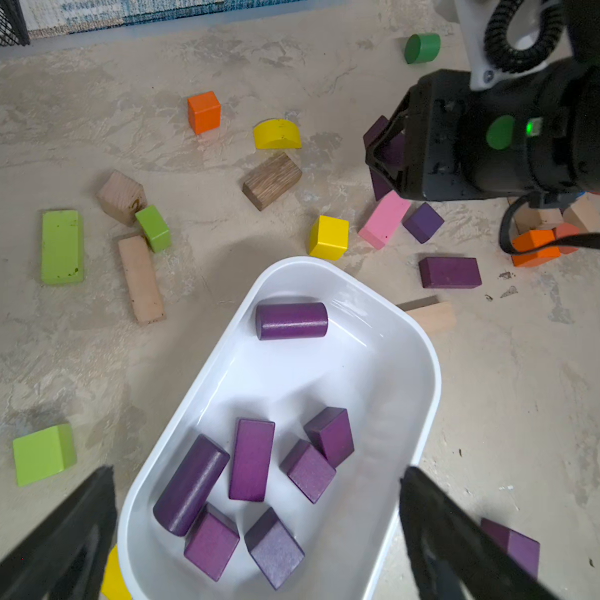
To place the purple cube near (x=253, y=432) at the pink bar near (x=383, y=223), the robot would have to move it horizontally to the right in the image.
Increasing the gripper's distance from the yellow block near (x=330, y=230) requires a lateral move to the left.
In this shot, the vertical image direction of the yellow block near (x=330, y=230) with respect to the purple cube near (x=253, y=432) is up.
